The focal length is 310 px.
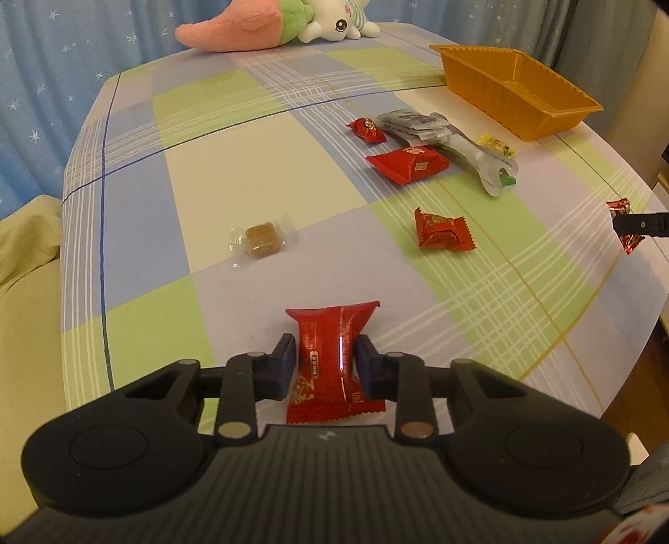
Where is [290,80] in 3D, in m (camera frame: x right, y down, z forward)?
(-0.052, -0.261, 0.384)

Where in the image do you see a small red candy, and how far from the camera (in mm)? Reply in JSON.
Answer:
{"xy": [368, 130], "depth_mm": 288}

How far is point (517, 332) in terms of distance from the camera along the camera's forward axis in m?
0.19

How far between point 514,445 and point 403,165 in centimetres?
23.2

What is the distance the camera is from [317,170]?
27.2cm

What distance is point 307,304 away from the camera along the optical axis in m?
0.20

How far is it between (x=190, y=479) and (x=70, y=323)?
0.22 m

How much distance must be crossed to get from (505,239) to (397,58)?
413 mm

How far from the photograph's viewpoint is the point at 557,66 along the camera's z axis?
915 millimetres

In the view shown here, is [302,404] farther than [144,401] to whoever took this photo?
Yes

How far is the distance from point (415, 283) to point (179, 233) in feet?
0.60

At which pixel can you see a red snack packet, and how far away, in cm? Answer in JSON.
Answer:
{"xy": [333, 356], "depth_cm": 14.1}

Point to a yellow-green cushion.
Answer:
(25, 272)

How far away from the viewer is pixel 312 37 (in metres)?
0.47

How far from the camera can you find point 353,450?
2.17 inches

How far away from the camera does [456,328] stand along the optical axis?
0.625ft

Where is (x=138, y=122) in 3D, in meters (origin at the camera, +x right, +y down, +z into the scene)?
(-0.252, -0.190, 0.330)

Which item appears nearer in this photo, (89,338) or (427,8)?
(89,338)

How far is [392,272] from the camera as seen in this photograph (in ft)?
0.70

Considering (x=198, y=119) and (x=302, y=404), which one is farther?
(x=198, y=119)
